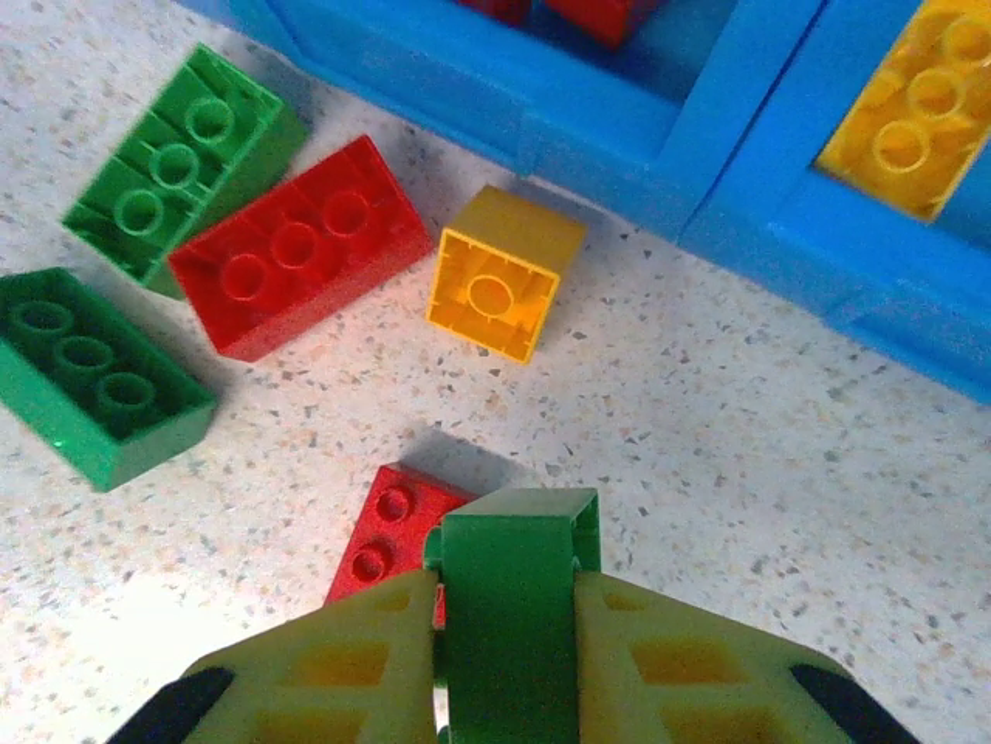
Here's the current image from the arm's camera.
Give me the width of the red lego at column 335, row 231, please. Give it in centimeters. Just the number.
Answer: 3.5
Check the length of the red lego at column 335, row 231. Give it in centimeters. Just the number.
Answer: 6.3
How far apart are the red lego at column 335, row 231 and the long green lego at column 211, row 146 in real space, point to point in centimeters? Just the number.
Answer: 4.5
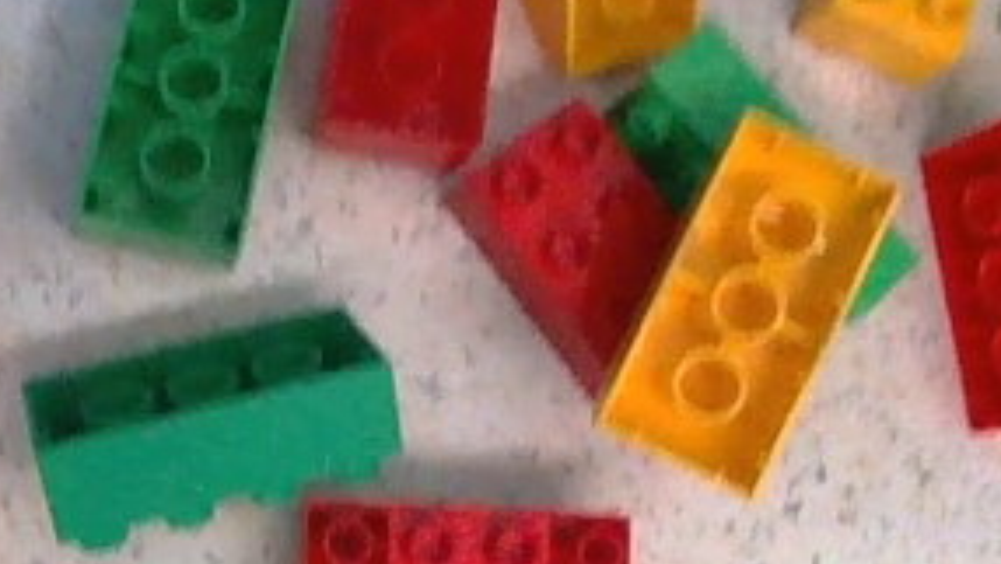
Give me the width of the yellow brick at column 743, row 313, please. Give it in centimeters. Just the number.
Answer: 3.1
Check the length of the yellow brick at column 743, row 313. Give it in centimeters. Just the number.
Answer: 6.2
